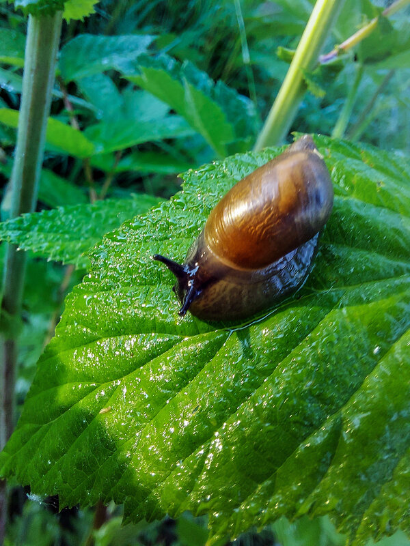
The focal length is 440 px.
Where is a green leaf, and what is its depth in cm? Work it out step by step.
Pixel: (195, 99)
Opposite edges: (132, 62), (251, 134)
Size in the image = sqrt((251 - 132)^2 + (134 - 62)^2) = 139 px
Real size ≈ 3.0 cm
Distance = focal length * real size / size in the image = 440 * 3.0 / 139 = 9.5 cm
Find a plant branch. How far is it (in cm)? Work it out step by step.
Pixel: (348, 106)
Opposite edges: (336, 138), (362, 65)
Size in the image = sqrt((362 - 336)^2 + (138 - 65)^2) = 77 px
Real size ≈ 1.7 cm
Distance = focal length * real size / size in the image = 440 * 1.7 / 77 = 9.7 cm
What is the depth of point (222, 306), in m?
0.064
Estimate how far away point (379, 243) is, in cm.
6.4
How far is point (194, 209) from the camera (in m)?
0.067
